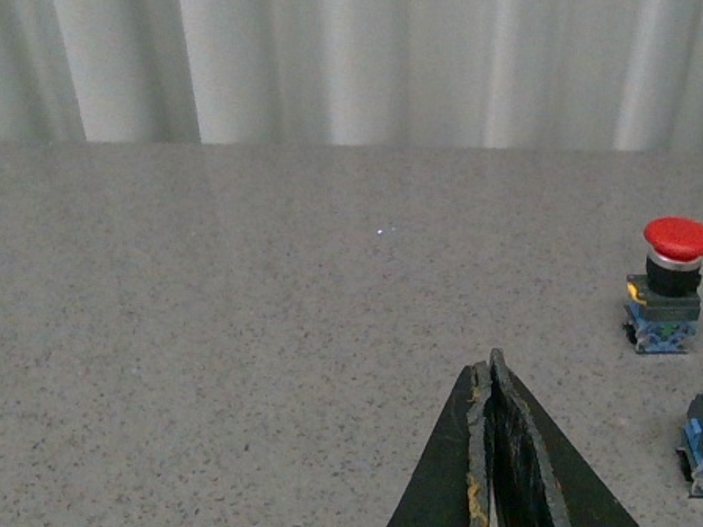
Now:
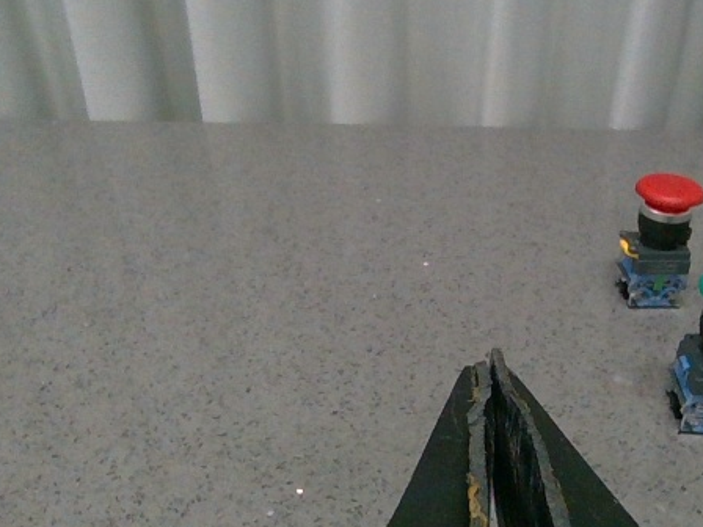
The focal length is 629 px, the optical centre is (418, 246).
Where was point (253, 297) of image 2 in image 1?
[252, 342]
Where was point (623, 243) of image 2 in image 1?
[631, 288]
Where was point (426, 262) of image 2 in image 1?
[428, 302]
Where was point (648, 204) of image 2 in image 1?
[657, 251]
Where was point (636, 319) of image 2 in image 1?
[644, 366]
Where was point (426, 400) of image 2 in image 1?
hidden
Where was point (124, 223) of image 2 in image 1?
[121, 258]
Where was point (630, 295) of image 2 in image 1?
[637, 341]
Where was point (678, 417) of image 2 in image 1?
[689, 481]
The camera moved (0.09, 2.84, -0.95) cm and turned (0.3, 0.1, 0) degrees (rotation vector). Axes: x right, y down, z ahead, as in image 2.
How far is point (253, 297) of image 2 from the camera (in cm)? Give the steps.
Match in image 1: (252, 342)
Lens distortion: small
Corrected for the turn = (252, 342) rotated by (-0.3, -0.1, 0) degrees = (251, 345)
Shift in y = 345 − 297 = 48 px
Pixels from centre = 345 − 246 = 99 px
Depth = (focal length × move down − pixels from centre × move ahead) / shift = (629 × 2.84 − 99 × (-0.95)) / 48 = (1786.36 − (-94.05)) / 48 = 1880.41 / 48 = 39.2 cm
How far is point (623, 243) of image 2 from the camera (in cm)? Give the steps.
Match in image 1: (631, 288)
Lens distortion: small
Corrected for the turn = (631, 288) rotated by (-0.3, -0.1, 0) degrees = (630, 291)
Shift in y = 291 − 243 = 48 px
Pixels from centre = 291 − 246 = 45 px
Depth = (focal length × move down − pixels from centre × move ahead) / shift = (629 × 2.84 − 45 × (-0.95)) / 48 = (1786.36 − (-42.75)) / 48 = 1829.11 / 48 = 38.1 cm
